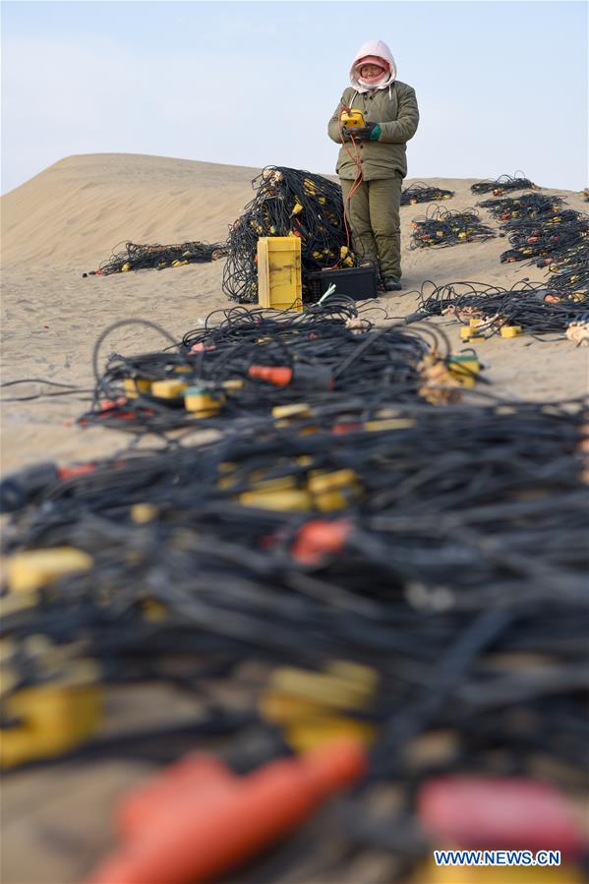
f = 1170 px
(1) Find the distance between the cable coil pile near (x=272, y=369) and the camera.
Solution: 187.3 in.
